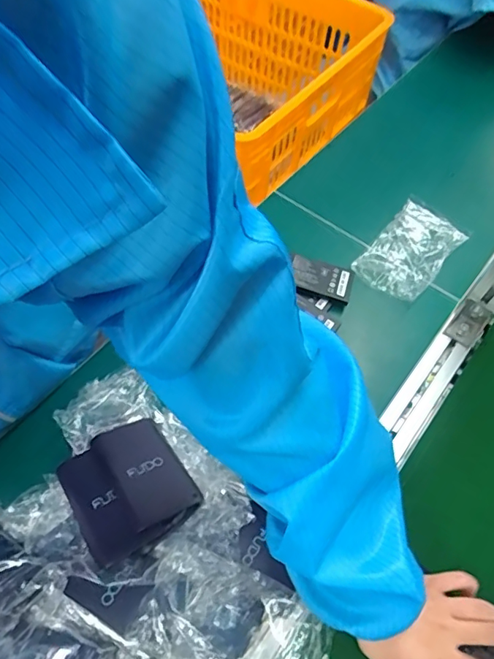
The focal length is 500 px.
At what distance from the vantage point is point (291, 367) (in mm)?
278

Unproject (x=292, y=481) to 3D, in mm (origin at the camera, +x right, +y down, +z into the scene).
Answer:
(31, 102, 333)

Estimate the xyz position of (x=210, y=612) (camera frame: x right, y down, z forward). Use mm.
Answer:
(-32, 242, 426)

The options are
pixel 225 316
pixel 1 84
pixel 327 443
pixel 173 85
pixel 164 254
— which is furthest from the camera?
pixel 327 443

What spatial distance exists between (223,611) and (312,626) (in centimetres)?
7.6

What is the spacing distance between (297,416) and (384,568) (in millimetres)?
137

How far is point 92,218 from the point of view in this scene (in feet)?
0.513

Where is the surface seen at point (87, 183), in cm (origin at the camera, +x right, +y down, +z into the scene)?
(-4.9, -4.5, 15.1)

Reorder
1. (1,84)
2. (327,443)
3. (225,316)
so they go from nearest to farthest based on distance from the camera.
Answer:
(1,84)
(225,316)
(327,443)

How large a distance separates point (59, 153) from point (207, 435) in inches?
9.25

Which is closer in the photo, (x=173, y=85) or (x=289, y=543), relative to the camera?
(x=173, y=85)

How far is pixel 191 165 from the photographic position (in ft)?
0.644

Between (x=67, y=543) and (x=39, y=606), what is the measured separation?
2.04 inches

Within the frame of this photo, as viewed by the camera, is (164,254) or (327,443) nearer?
(164,254)

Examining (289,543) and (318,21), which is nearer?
(289,543)

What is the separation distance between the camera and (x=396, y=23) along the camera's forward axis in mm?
1041

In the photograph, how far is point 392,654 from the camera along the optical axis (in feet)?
1.292

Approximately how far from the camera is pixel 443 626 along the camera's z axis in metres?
0.409

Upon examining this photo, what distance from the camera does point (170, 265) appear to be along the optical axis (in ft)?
0.686

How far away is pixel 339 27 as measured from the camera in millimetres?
976

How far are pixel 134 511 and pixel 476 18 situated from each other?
95.4 centimetres

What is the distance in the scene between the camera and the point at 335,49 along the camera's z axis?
3.302 feet

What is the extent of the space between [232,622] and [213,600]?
0.023 m
